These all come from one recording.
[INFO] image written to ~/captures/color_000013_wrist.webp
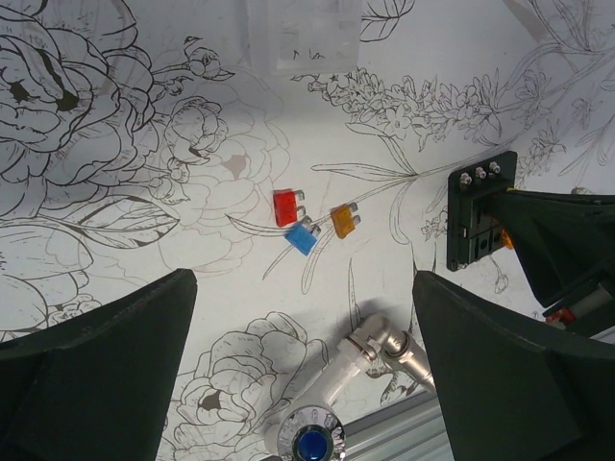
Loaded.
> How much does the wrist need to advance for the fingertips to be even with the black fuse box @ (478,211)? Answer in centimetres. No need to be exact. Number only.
10
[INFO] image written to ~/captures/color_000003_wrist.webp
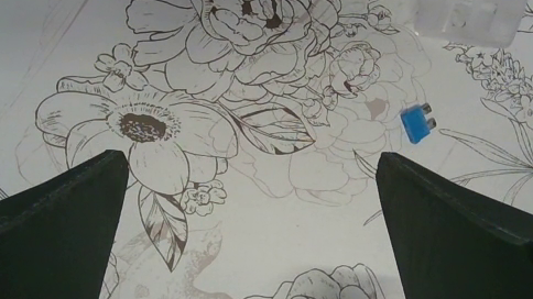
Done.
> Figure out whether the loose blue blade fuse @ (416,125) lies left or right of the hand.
right
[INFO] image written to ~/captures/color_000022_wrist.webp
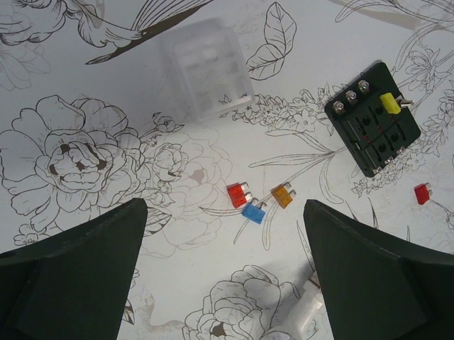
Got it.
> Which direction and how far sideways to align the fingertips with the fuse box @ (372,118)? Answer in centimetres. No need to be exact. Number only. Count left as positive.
-13
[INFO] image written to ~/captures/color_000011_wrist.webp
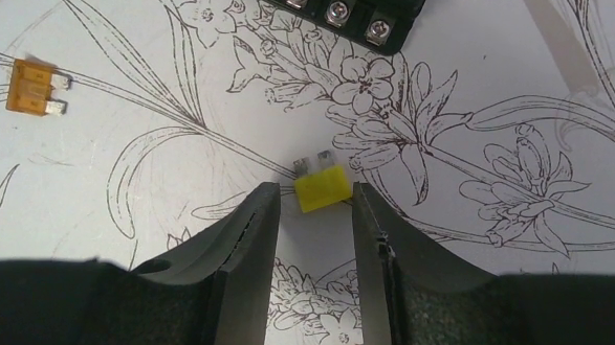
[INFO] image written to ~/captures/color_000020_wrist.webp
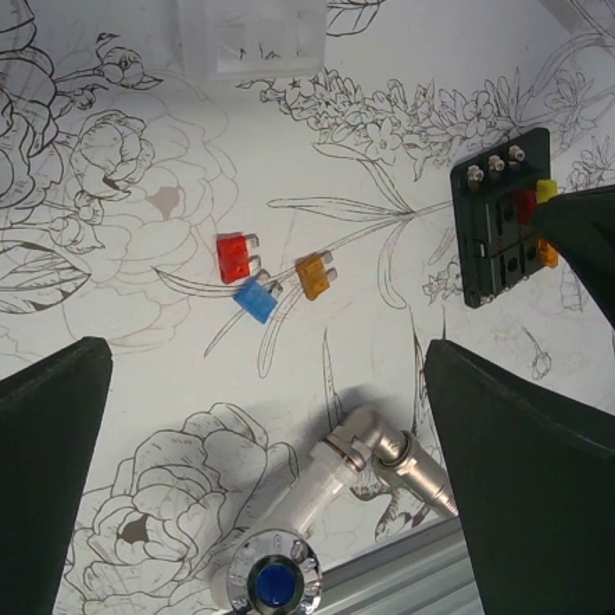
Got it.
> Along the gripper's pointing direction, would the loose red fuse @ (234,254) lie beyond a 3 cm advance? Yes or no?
yes
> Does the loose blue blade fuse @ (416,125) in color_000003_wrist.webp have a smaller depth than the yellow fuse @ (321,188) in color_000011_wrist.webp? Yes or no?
no
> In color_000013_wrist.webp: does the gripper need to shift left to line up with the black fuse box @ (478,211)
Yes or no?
no
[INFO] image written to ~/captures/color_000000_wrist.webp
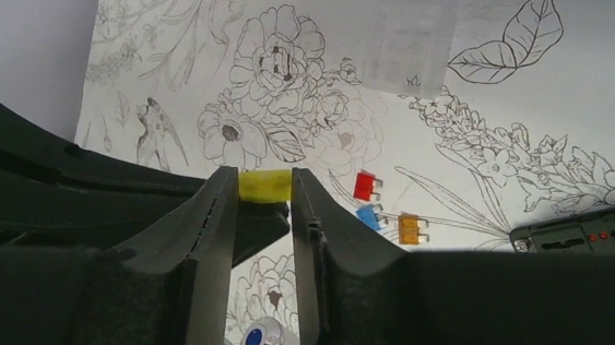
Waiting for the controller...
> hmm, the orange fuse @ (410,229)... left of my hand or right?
right
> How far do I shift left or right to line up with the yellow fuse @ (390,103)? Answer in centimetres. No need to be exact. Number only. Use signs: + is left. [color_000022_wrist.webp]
-14
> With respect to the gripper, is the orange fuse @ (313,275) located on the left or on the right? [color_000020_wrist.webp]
right
